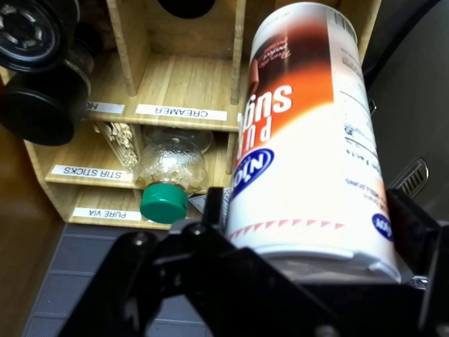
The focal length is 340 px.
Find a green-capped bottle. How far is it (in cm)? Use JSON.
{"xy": [164, 202], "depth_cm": 28.6}
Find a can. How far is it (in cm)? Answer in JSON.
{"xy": [303, 127], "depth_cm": 16.1}
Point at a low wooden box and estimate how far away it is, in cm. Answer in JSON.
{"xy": [130, 115], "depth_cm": 31.4}
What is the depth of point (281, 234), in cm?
12.5
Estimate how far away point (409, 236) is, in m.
0.139
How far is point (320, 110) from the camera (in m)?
0.168
